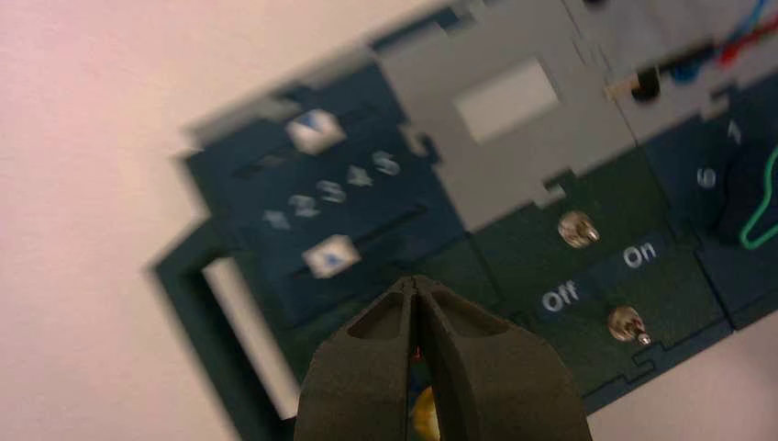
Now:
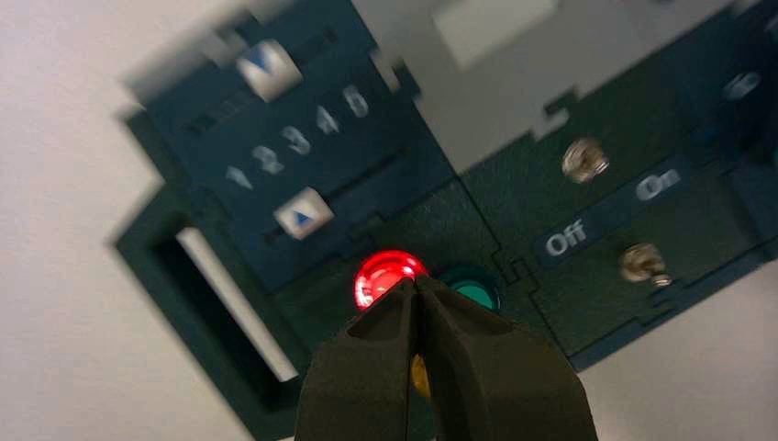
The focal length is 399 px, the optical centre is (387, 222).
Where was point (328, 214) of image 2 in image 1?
[356, 258]
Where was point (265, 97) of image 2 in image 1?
[312, 152]
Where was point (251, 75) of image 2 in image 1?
[301, 134]
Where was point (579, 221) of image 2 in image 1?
[572, 283]
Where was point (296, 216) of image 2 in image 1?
[325, 257]
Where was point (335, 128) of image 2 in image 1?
[366, 184]
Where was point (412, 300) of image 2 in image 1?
on the gripper
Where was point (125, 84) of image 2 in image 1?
[189, 130]
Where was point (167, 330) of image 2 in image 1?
[186, 356]
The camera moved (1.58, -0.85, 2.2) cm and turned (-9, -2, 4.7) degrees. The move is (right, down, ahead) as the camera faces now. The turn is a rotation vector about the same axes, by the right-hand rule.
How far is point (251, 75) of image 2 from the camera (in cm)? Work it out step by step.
Same point in image 1: (301, 134)
Lens distortion: small
With the camera's turn undone = (301, 134) rotated by (9, 2, -4.7) degrees = (302, 74)
Disparity in x = 302 - 251 = 51 px
Pixels from centre = 302 - 387 = -85 px
Depth = (focal length * move right - pixels from centre * move ahead) / disparity = (399 * 1.58 - (-85) * 2.2) / 51 = (630.42 - (-187)) / 51 = 817.42 / 51 = 16.0 cm
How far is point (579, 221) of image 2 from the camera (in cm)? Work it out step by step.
Same point in image 1: (572, 283)
Lens distortion: small
With the camera's turn undone = (572, 283) rotated by (9, 2, -4.7) degrees = (589, 204)
Disparity in y = 204 - 221 = -17 px
Pixels from centre = 204 - 222 = -18 px
Depth = (focal length * move down - pixels from centre * move ahead) / disparity = (399 * (-0.85) - (-18) * 2.2) / (-17) = (-339.15 - (-39.6)) / (-17) = -299.55 / (-17) = 17.6 cm
